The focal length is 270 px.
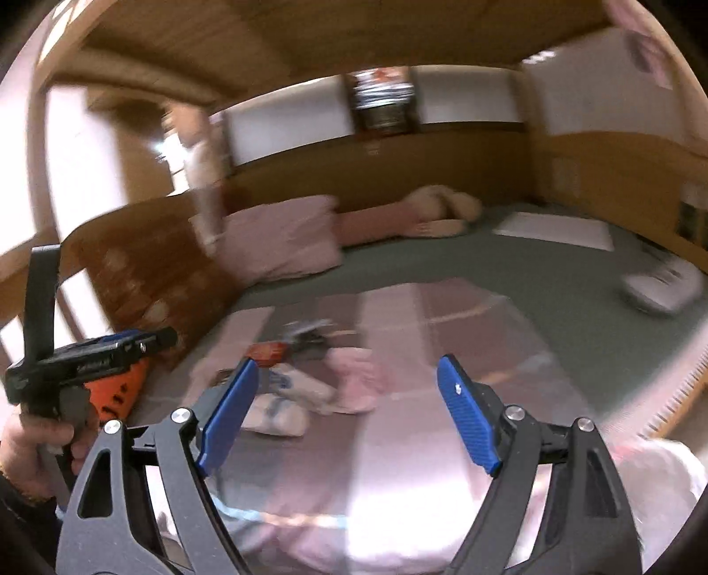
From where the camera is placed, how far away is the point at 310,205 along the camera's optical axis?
115.3 centimetres

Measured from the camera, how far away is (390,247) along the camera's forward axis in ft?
3.515

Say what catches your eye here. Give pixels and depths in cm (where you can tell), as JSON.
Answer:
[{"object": "red wrapper", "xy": [266, 352], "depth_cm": 54.8}, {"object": "white wrappers", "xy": [297, 389], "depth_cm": 42.3}, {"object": "white-lined trash bin", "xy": [655, 482]}]

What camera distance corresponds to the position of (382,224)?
114.7 cm

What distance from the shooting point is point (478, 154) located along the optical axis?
1.312 m

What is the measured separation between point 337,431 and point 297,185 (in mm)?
1338

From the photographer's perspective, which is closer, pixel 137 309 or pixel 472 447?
pixel 472 447

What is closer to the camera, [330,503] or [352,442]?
[330,503]

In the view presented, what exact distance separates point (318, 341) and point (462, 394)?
1.487 ft

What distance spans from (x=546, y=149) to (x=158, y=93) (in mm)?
2065

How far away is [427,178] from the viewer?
4.539ft

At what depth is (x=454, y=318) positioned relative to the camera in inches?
21.68

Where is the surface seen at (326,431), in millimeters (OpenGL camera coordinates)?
(-36, -214, -364)

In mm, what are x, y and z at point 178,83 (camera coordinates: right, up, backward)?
(-759, 897, -763)

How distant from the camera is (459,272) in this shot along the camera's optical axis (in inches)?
29.40

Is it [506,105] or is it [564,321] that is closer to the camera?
[564,321]

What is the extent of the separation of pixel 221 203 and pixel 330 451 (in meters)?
1.349

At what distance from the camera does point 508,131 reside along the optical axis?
1.246 metres
